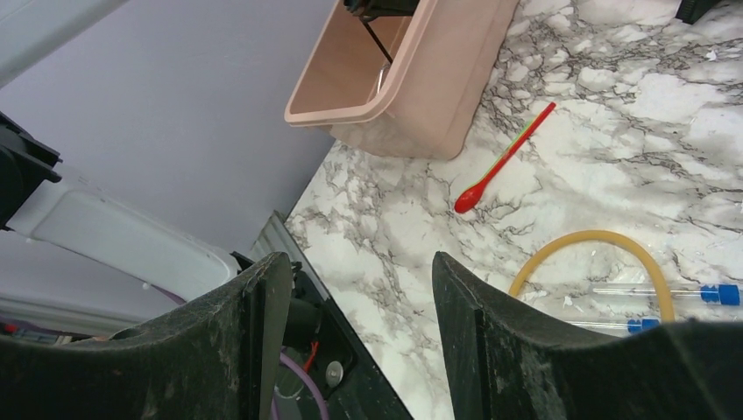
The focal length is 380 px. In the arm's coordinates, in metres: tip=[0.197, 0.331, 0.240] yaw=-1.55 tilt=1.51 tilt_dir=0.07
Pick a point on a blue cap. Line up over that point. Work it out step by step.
Blue cap: at (725, 290)
Spot straight below the gripper: (577, 362)
Offset right in the picture ≈ 0.100 m
Offset up in the picture ≈ 0.022 m
Picture right, in the arm's axes = (cos(yaw), sin(yaw)) = (cos(-1.55), sin(-1.55)) = (0.021, -1.000)
Picture up, in the arm's axes = (-sin(yaw), cos(yaw)) = (1.000, 0.021)
Move = offset right * picture right + offset up * picture up = 0.100 * (0.021, -1.000) + 0.022 * (1.000, 0.021) = (0.024, -0.100) m
Target = tip + move = (0.197, 0.331) + (0.024, -0.100) = (0.221, 0.231) m
Length of the move = sqrt(0.024^2 + (-0.100)^2) = 0.103 m
Lined up before the move (within 0.02 m)? 0.103 >= 0.02, so no
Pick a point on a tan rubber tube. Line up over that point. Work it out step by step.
Tan rubber tube: at (618, 240)
Spot straight below the gripper: (577, 362)
Offset right in the picture ≈ 0.059 m
Offset up in the picture ≈ 0.075 m
Picture right, in the arm's axes = (cos(yaw), sin(yaw)) = (cos(-1.55), sin(-1.55)) = (0.021, -1.000)
Picture up, in the arm's axes = (-sin(yaw), cos(yaw)) = (1.000, 0.021)
Move = offset right * picture right + offset up * picture up = 0.059 * (0.021, -1.000) + 0.075 * (1.000, 0.021) = (0.076, -0.057) m
Target = tip + move = (0.197, 0.331) + (0.076, -0.057) = (0.273, 0.274) m
Length of the move = sqrt(0.076^2 + (-0.057)^2) = 0.095 m
Lined up before the move (within 0.02 m)? 0.095 >= 0.02, so no
